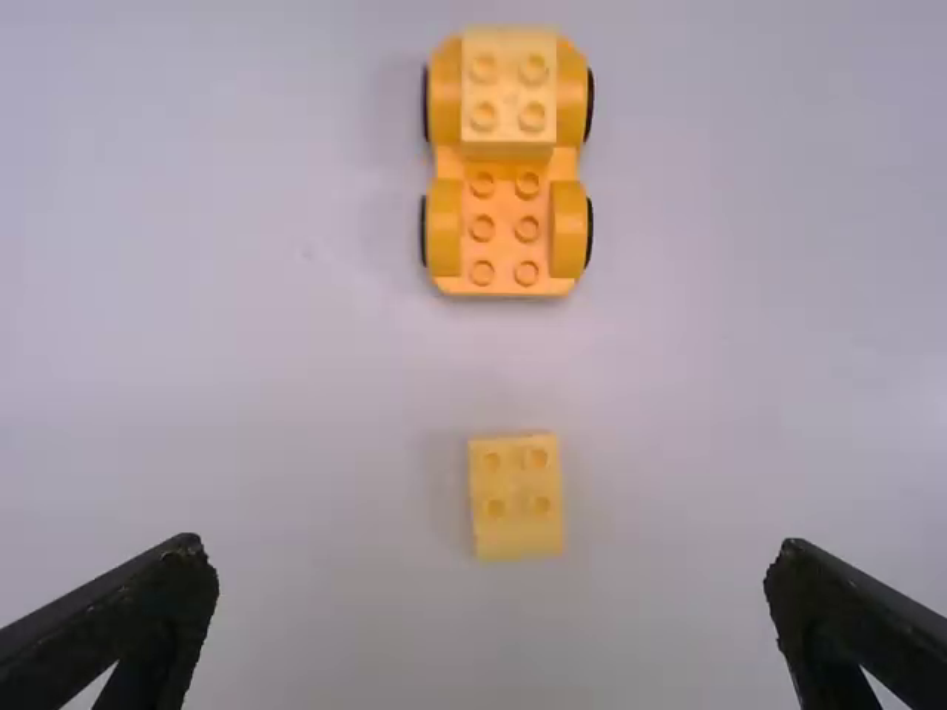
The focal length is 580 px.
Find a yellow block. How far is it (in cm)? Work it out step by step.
Position in the image: (514, 469)
Endpoints: (512, 437), (519, 556)
Size in the image = √((519 - 512)² + (556 - 437)²) = 119 px
Actual size ≈ 4.3 cm
Distance from the camera = focal length · actual size / size in the image = 580 · 4.3 / 119 = 21.0 cm
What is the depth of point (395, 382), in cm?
22.5
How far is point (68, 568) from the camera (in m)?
0.22
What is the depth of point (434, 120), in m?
0.20
